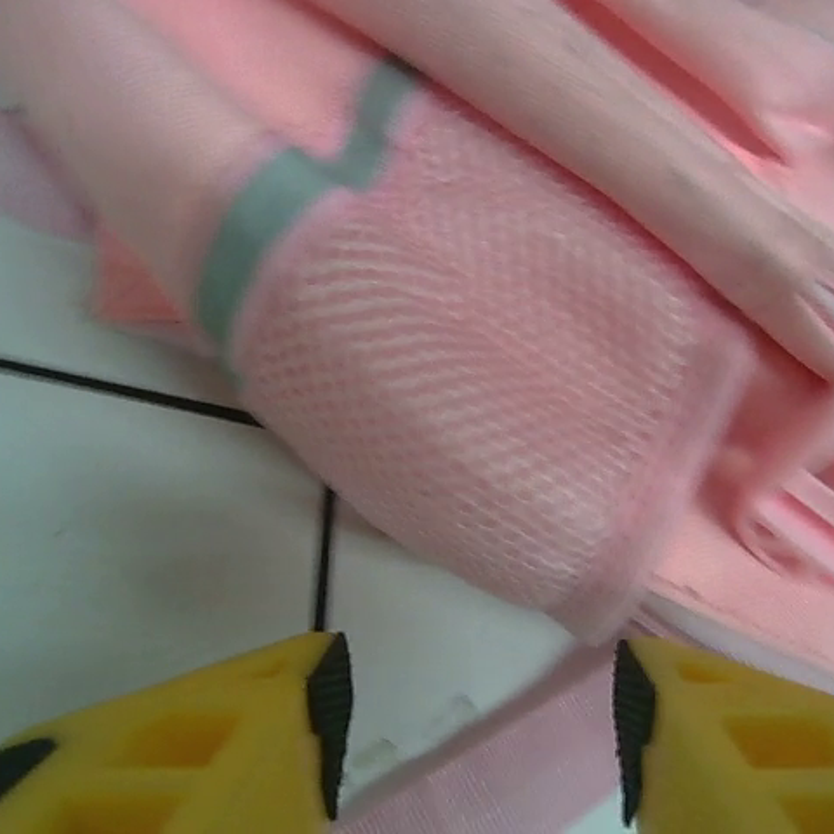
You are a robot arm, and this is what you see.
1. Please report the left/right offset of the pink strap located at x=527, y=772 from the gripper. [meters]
0.012 m to the right
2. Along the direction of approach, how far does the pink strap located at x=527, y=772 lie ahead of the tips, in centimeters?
4.4 cm
